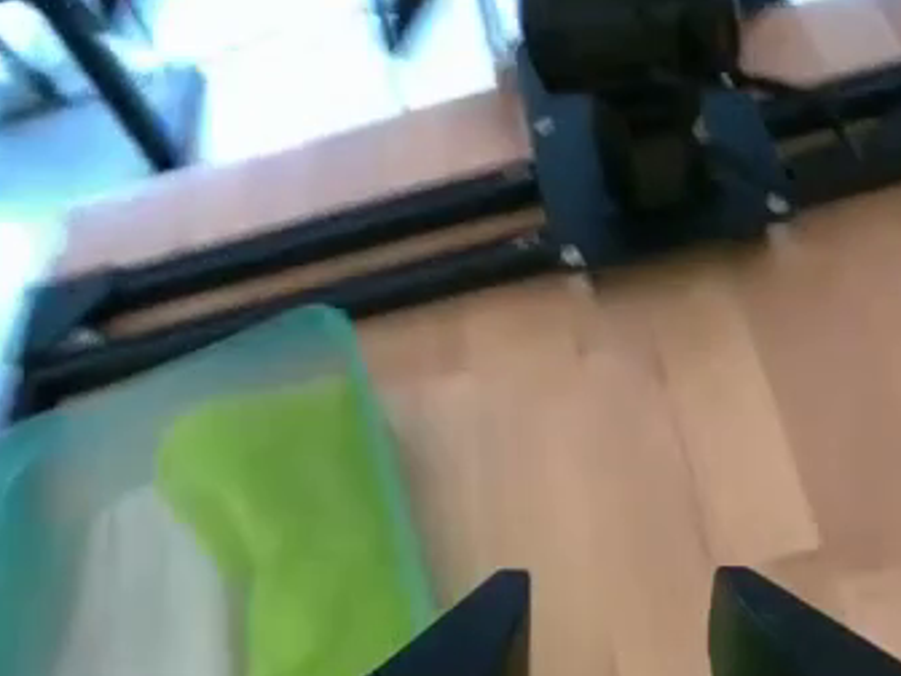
tcp to the rolled lime green towel along the approach axis, how far
In centimeters, please.

20.5cm.

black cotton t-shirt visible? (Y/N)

N.

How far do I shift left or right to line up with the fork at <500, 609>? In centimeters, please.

I don't see any fork in this image.

